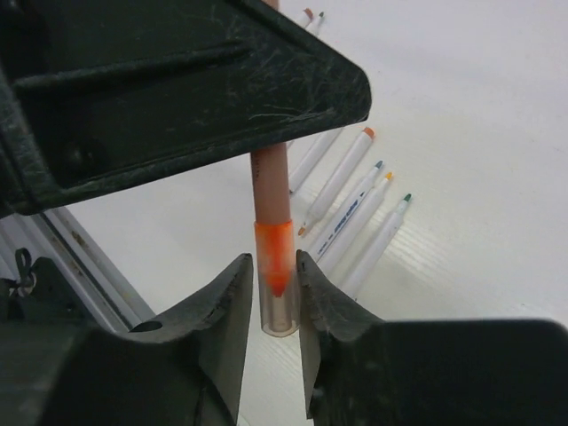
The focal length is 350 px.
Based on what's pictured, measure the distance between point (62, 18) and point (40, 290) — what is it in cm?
42.2

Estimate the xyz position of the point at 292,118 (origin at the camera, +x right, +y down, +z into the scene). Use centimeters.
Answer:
(0.2, -2.5, 9.2)

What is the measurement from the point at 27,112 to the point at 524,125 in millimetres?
311

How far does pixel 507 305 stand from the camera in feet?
0.782

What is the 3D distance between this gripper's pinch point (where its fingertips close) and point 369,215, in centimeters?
16.1

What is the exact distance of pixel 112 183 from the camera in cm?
7.9

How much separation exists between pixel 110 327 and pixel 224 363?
0.325 m

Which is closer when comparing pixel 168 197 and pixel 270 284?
pixel 270 284

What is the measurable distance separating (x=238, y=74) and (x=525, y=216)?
0.248m

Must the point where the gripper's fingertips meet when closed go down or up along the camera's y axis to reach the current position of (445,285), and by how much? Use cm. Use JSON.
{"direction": "down", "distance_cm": 3.2}

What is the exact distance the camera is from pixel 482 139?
275mm

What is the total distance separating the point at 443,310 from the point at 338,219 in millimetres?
105

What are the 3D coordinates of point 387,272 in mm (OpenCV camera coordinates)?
(80, 45, 274)

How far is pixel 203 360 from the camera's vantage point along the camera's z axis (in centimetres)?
6.6

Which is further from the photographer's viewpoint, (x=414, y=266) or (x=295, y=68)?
(x=414, y=266)

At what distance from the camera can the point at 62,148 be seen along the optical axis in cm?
7.7

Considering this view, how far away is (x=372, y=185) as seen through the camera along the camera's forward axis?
11.65 inches

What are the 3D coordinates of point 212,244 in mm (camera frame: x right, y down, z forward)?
(-71, 28, 341)

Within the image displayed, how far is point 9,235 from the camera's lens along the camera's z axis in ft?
1.520

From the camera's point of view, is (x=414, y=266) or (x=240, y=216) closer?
(x=414, y=266)

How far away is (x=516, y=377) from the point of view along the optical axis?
31 millimetres

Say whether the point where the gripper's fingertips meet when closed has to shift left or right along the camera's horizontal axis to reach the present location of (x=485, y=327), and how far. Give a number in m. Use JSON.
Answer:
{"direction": "right", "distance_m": 0.025}

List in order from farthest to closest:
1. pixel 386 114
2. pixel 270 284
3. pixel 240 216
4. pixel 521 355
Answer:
pixel 240 216 > pixel 386 114 > pixel 270 284 > pixel 521 355

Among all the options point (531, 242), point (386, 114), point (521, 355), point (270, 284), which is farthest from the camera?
point (386, 114)

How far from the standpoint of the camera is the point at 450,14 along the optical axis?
0.316 m

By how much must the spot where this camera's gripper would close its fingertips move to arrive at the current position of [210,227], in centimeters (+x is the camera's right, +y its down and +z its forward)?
(-6.9, -0.7, 19.9)
